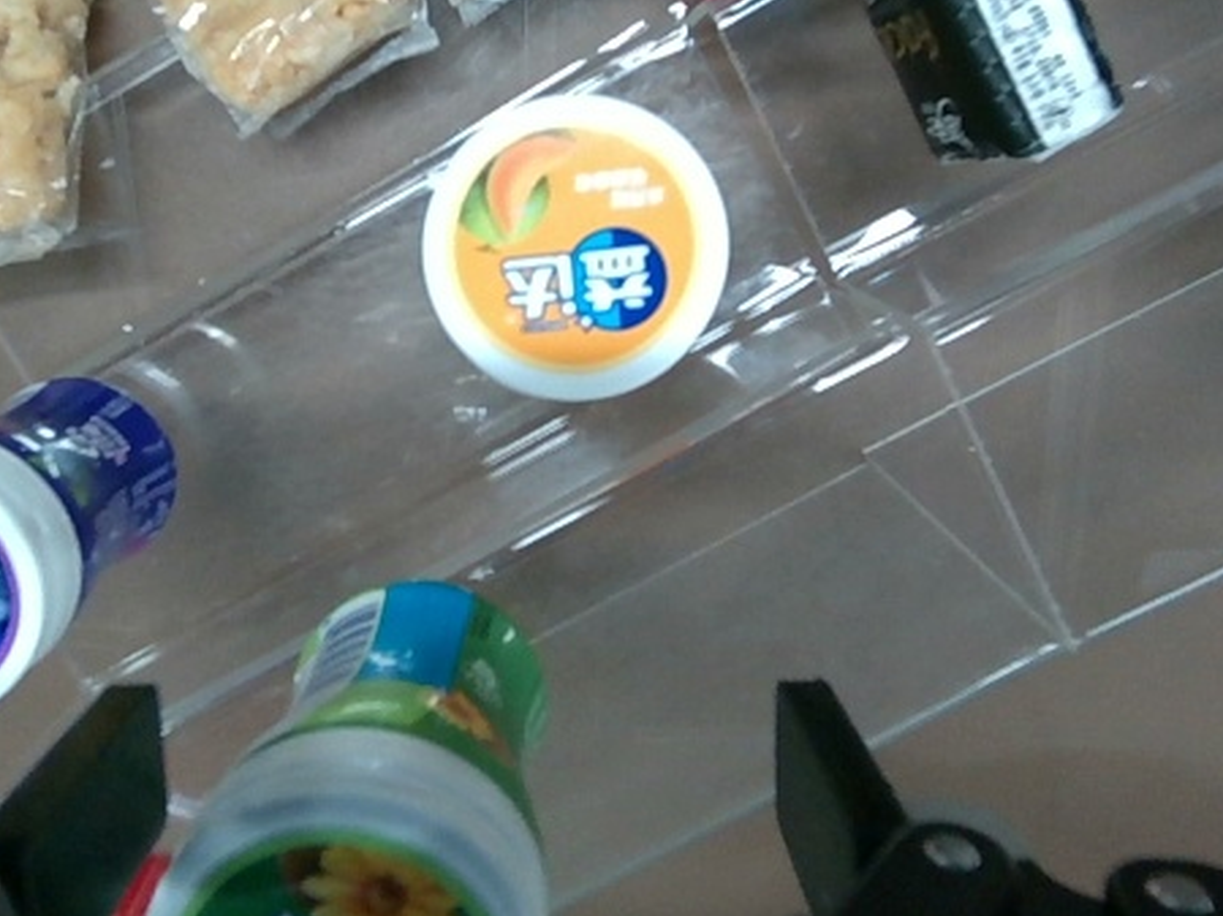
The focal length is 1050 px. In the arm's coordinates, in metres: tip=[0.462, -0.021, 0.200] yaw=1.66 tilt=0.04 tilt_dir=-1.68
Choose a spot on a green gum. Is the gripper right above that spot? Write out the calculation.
Green gum: at (376, 835)
Where the gripper would land: (542, 414)
Offset right in the image ≈ -0.012 m
Offset up in the image ≈ -0.008 m
Image right, in the arm's axes = (cos(yaw), sin(yaw)) = (cos(1.66), sin(1.66)) = (-0.089, 0.996)
Image up, in the arm's axes = (-sin(yaw), cos(yaw)) = (-0.996, -0.089)
Move = offset right · image right + offset up · image up = -0.012 · (-0.089, 0.996) + (-0.008) · (-0.996, -0.089) = (0.009, -0.011) m
New position = tip + move = (0.462, -0.021) + (0.009, -0.011) = (0.471, -0.032) m
Distance to move = √(0.009² + (-0.011)²) = 0.014 m
Lined up (within 0.02 m)? 0.014 < 0.02, so yes
